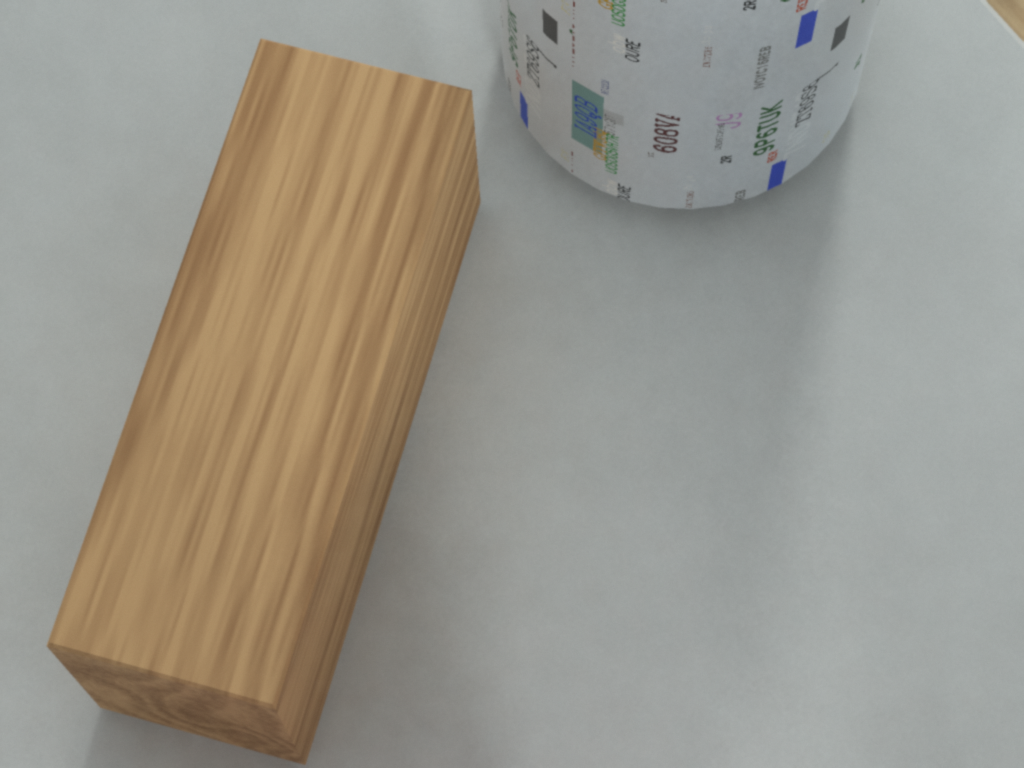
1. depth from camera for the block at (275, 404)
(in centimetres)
43.3
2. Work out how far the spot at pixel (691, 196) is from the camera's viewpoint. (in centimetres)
49.0
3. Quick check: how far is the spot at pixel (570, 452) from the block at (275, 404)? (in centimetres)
7.6
